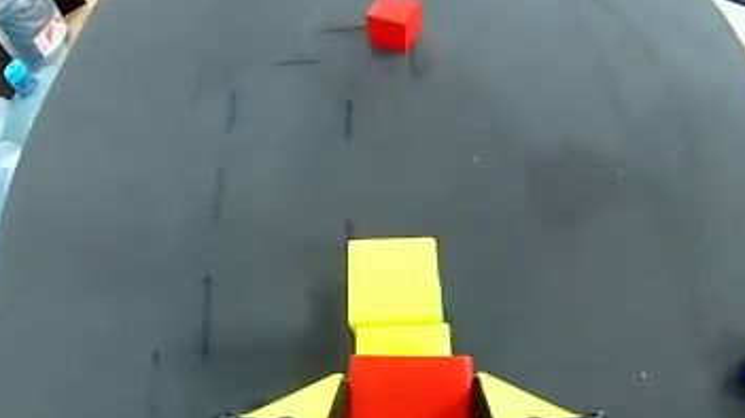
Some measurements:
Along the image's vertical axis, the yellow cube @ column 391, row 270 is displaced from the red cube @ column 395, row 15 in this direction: down.
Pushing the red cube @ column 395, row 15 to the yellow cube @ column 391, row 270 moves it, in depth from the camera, closer
